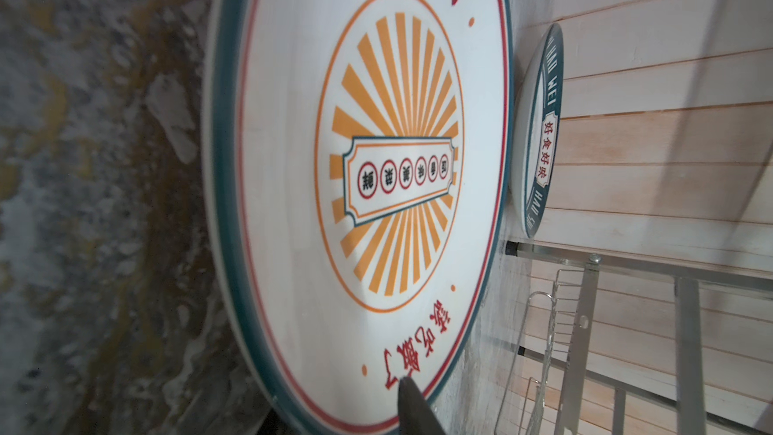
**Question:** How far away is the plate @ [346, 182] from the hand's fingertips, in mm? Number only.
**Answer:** 64

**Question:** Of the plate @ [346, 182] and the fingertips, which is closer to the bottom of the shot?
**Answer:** the fingertips

